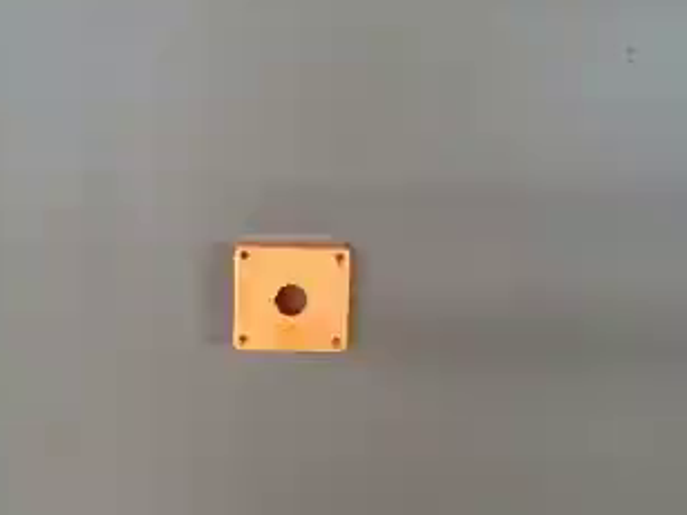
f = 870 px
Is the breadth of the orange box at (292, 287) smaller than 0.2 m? Yep
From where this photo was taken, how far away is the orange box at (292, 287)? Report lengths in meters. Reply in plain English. The camera is separated from the orange box at (292, 287) by 0.590 m.
